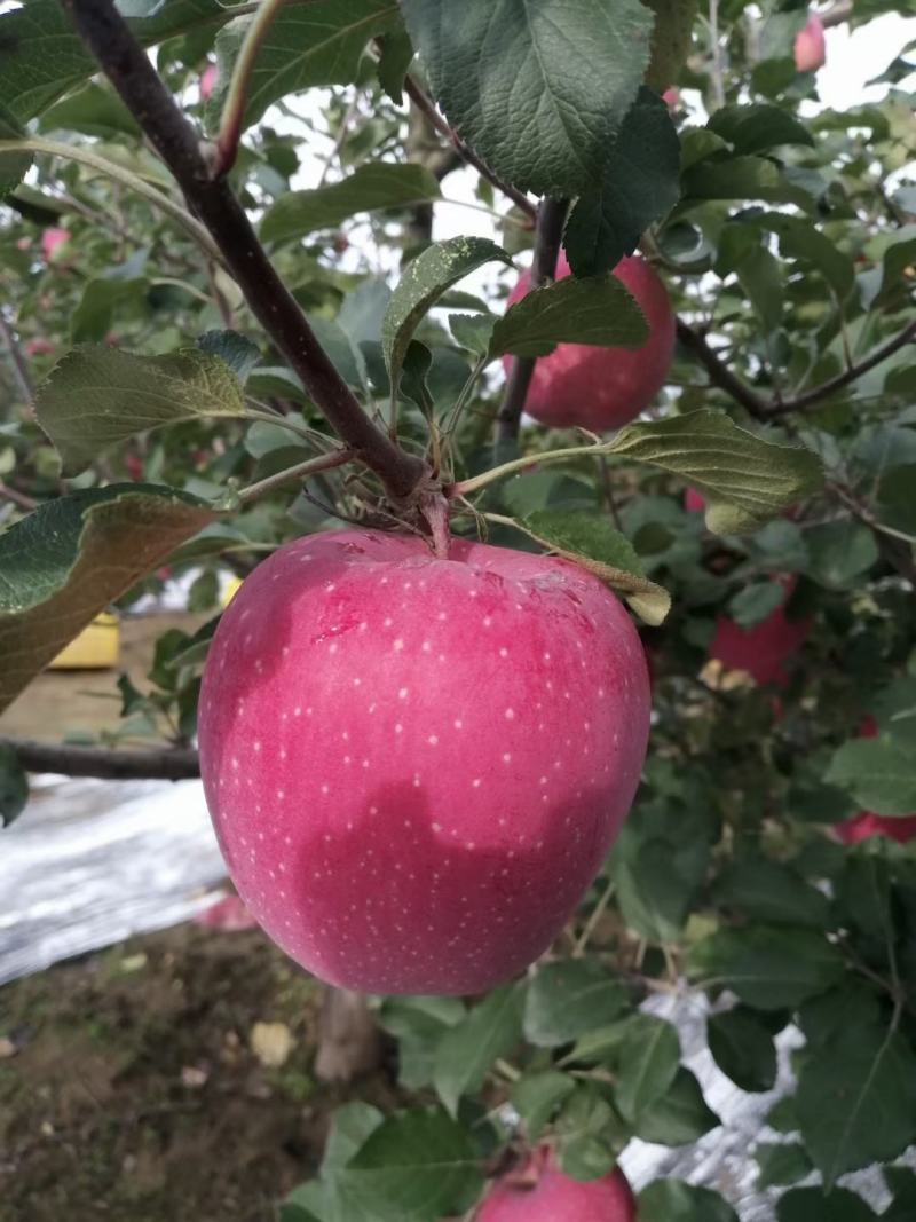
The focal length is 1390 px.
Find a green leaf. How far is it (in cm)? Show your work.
Location: (725, 466)
Edge pixels: (620, 432), (810, 495)
Size in pixels = sqrt((810 - 620)^2 + (495 - 432)^2) = 200 px
Physical size ≈ 4.3 cm
Distance = focal length * physical size / size in pixels = 1390 * 4.3 / 200 = 29.9 cm
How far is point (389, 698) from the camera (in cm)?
27.9
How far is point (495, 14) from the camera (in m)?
0.252
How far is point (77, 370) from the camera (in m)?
0.272
